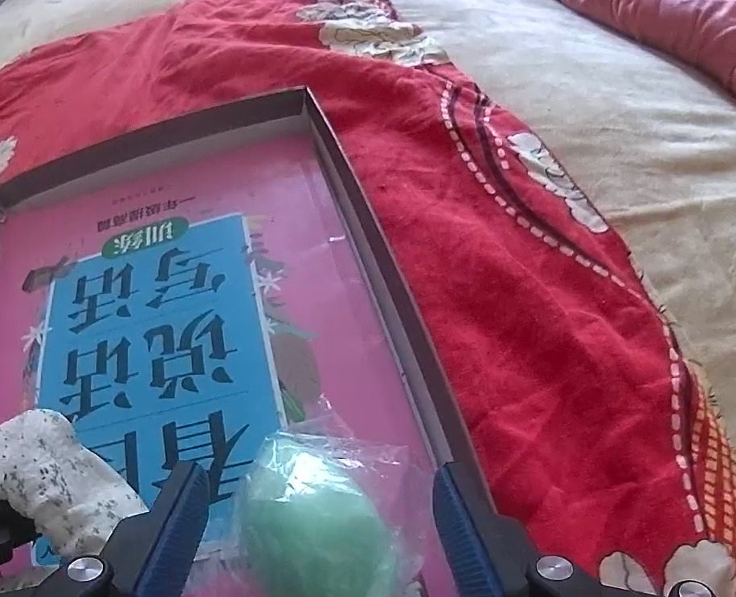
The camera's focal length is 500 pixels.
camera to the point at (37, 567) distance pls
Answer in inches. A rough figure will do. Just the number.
5

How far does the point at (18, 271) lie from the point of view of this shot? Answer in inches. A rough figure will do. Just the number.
9

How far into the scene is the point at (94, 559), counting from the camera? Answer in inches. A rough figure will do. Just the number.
3

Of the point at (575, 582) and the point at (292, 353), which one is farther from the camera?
point at (292, 353)

